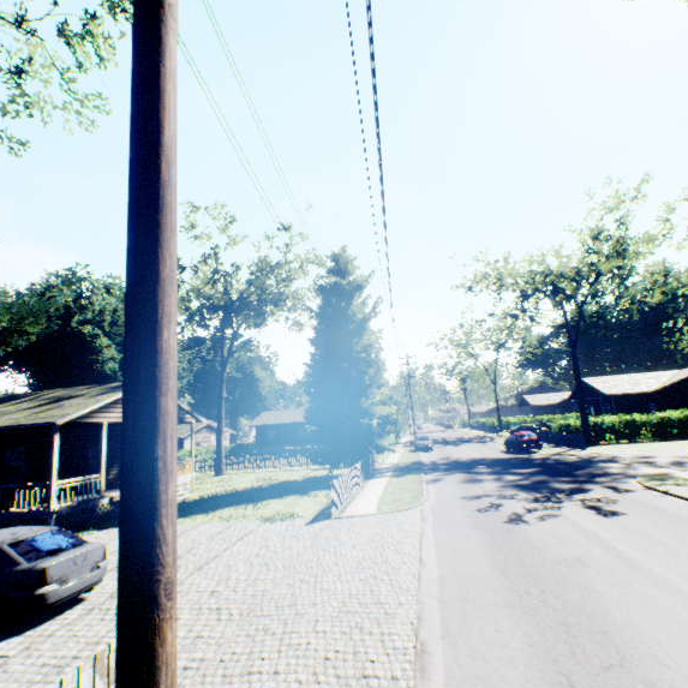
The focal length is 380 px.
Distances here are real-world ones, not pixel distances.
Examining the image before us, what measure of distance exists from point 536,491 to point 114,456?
24996 millimetres

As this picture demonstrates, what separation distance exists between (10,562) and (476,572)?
382 inches

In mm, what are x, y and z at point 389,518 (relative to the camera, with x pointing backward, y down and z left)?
(-13459, 6230, -1636)

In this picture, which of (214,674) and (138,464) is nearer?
(138,464)

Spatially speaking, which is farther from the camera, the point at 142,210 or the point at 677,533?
the point at 677,533

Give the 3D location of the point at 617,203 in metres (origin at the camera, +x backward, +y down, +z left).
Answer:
(-31.19, -11.33, -22.24)

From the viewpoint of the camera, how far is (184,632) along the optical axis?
678 centimetres

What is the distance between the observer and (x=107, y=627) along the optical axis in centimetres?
721

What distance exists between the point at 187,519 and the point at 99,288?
50635 mm

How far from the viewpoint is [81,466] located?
22668mm

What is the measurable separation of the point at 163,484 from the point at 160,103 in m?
2.00

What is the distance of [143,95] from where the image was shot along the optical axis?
2124 millimetres

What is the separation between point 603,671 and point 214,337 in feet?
104

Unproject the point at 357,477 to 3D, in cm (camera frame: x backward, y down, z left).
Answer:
(-2056, 726, -73)

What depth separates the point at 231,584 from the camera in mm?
8804

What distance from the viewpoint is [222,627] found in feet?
22.4

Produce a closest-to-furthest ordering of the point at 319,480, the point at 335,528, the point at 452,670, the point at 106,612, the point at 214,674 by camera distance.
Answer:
the point at 452,670 < the point at 214,674 < the point at 106,612 < the point at 335,528 < the point at 319,480

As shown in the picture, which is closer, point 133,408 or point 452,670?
point 133,408

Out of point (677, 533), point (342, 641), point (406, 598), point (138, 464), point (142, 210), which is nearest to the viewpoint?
point (138, 464)

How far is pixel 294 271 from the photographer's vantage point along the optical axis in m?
31.6

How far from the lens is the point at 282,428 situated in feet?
197

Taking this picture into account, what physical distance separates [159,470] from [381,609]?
688 centimetres

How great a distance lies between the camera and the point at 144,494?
1703 millimetres
